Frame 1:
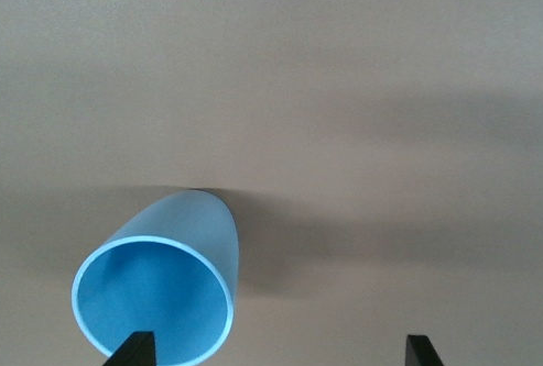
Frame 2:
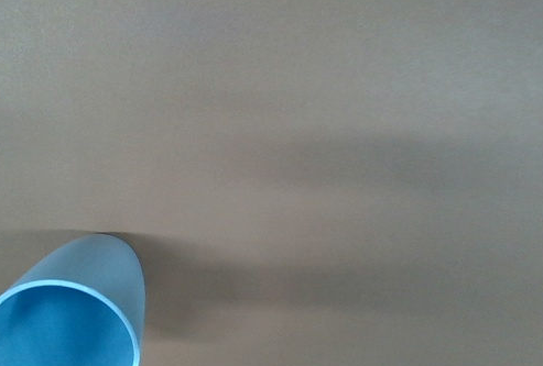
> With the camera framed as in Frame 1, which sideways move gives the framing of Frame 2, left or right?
right
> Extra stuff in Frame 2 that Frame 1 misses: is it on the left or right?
right
